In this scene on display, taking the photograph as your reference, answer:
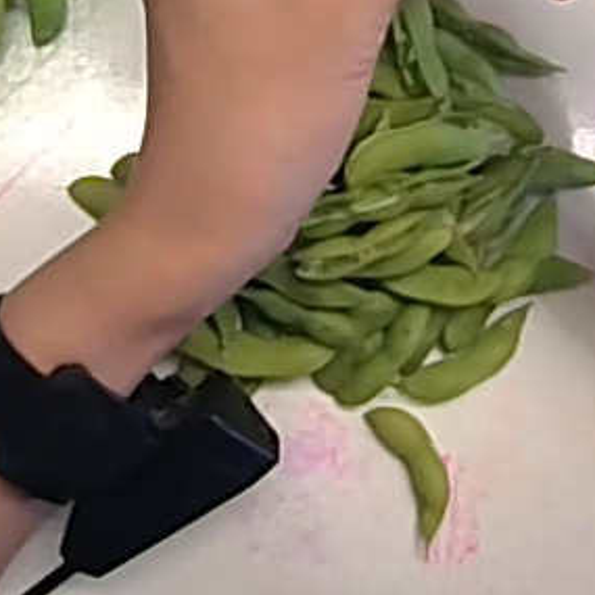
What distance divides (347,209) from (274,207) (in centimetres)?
7.5

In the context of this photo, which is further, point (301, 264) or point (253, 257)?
point (301, 264)

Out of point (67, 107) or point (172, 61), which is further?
point (67, 107)

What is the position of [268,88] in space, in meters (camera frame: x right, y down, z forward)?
(-0.007, -0.050, 0.287)

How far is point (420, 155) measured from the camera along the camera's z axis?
0.37 meters

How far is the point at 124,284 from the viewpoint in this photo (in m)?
0.30

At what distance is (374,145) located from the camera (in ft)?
1.20

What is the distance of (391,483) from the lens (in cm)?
40.6

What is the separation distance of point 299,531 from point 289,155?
16.0 centimetres

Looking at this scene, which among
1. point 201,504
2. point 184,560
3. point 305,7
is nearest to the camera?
point 305,7

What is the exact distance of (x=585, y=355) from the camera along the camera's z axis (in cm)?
41.5

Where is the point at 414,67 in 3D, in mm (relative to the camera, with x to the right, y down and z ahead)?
(38, -75, 392)

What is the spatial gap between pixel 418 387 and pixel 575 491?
65 mm

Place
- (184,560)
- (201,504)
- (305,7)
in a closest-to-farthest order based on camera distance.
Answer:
(305,7) → (201,504) → (184,560)

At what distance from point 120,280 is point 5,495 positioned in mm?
75

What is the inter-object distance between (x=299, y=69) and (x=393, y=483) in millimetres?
169

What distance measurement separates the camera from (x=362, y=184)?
36.5 cm

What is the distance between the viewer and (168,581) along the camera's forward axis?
1.309 feet

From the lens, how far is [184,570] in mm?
399

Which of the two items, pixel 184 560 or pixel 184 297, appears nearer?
pixel 184 297

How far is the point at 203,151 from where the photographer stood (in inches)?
11.42

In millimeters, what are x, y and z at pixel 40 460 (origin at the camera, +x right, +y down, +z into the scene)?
(-69, 44, 322)

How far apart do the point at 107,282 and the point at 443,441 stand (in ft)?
0.51
